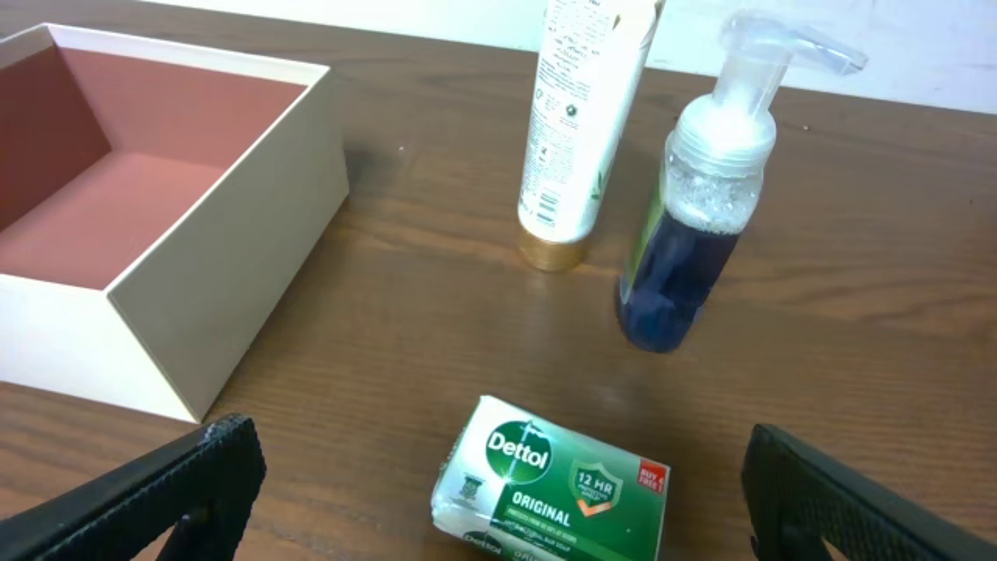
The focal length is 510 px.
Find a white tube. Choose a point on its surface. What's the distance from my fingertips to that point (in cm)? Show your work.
Where the fingertips would meet: at (492, 463), depth ≈ 9.5 cm
White tube: at (597, 30), depth ≈ 22.2 cm
Forward = object depth − fingertip depth = 22.2 − 9.5 = 12.7 cm
Right of the fingertips ≈ 4.6 cm
Down from the fingertips ≈ -14.4 cm
Distance = √(forward² + right² + down²) = √(12.7² + 4.6² + (-14.4)²) = 19.7 cm
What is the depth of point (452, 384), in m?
0.262
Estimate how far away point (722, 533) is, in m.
0.219
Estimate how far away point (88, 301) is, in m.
0.172
